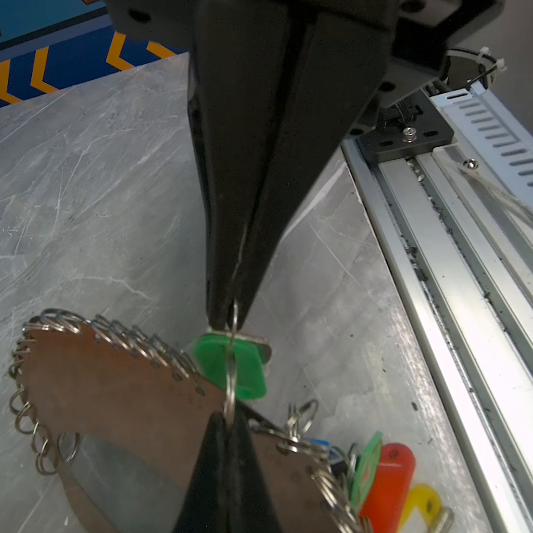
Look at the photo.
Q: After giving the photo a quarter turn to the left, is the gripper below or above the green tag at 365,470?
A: below
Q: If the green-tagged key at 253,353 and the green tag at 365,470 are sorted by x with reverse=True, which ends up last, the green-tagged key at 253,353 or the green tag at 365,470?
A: the green-tagged key
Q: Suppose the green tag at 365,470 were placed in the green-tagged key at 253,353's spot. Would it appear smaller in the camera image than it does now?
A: no
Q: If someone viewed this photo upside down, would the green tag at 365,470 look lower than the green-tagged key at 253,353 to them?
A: no
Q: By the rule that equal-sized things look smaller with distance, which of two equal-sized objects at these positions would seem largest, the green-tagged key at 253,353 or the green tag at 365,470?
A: the green-tagged key
